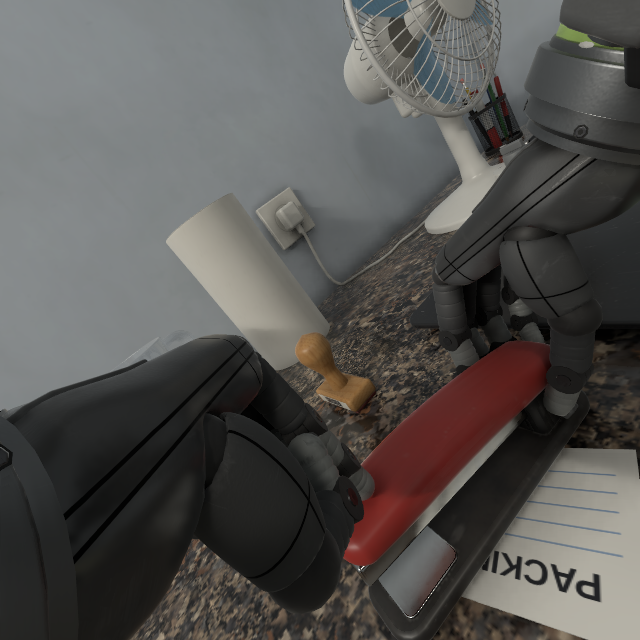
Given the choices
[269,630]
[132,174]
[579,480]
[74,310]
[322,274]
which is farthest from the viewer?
[322,274]

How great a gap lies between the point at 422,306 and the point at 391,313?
7.9 cm

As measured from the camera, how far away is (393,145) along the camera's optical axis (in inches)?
30.09

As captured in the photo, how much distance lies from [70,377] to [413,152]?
31.02 inches

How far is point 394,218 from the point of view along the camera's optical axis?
762 millimetres

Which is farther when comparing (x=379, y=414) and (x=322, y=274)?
(x=322, y=274)

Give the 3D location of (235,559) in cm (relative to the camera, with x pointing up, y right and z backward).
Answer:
(-4.9, -1.7, -7.2)

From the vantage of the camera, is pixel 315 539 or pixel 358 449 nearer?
pixel 315 539

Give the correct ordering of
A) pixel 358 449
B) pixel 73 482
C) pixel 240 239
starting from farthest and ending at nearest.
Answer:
pixel 240 239 > pixel 358 449 > pixel 73 482

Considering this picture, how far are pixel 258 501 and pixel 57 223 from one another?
561mm

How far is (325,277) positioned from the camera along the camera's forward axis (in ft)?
2.219

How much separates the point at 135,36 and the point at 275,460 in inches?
27.50

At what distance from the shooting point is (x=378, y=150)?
29.30 inches

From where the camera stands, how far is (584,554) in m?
0.134

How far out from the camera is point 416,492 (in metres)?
0.135

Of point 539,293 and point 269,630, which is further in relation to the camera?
point 269,630

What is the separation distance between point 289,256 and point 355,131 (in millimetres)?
310

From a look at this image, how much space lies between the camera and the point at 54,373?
1.549 ft

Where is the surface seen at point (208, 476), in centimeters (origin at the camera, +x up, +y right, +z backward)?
(-3.1, -2.2, -6.9)

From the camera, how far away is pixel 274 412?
12.1cm

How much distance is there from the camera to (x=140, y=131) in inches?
20.77

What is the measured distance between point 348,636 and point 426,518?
0.073m

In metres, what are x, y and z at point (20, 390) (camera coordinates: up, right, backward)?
(-0.092, -0.392, -0.455)
